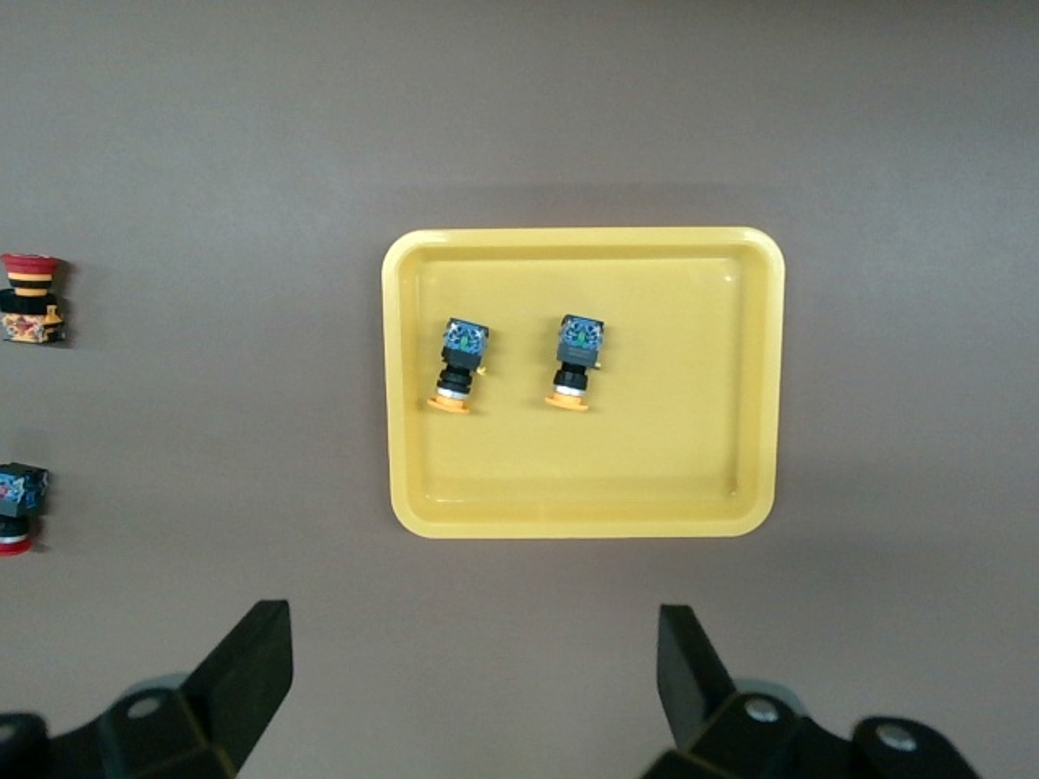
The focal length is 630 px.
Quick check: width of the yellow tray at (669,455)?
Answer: 0.330 meters
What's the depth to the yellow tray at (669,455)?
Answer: Maybe 0.567 meters.
